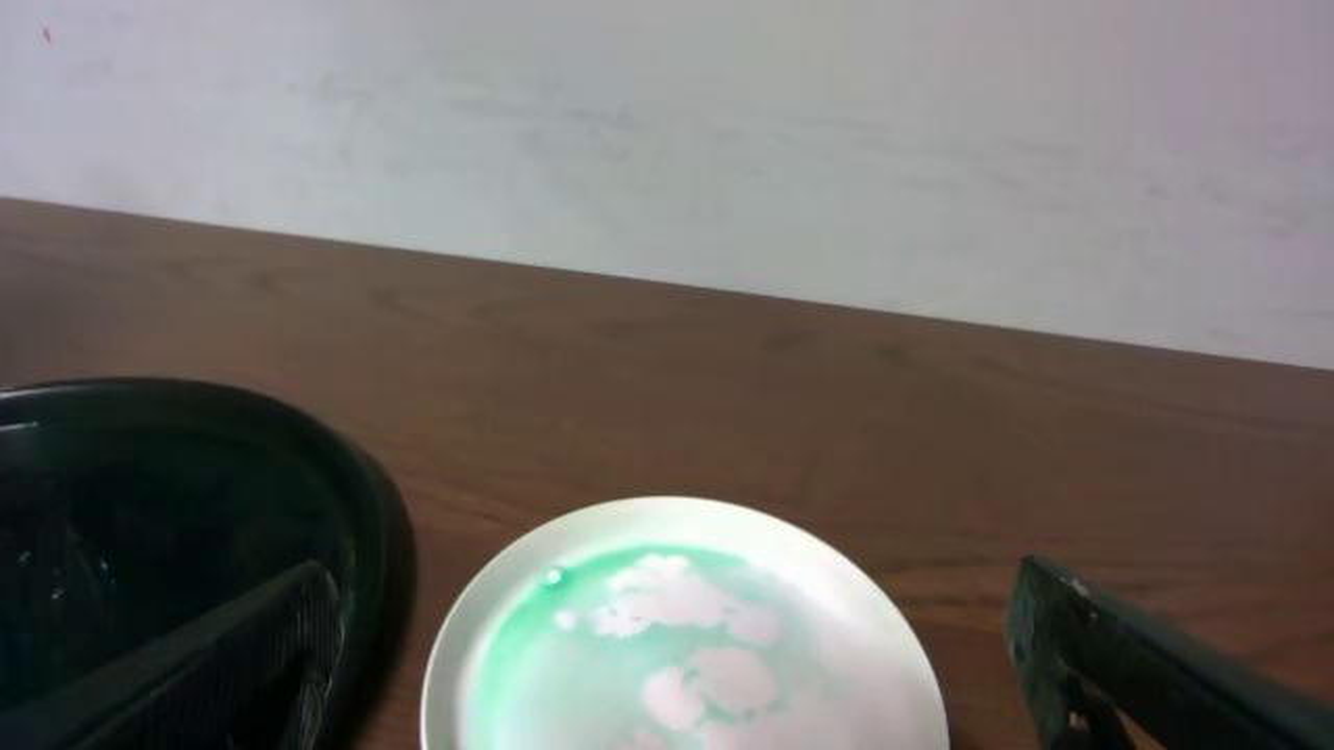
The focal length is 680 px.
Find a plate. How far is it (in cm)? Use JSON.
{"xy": [670, 626], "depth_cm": 28.2}
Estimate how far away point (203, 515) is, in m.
0.328
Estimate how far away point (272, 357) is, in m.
0.468
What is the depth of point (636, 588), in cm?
29.8
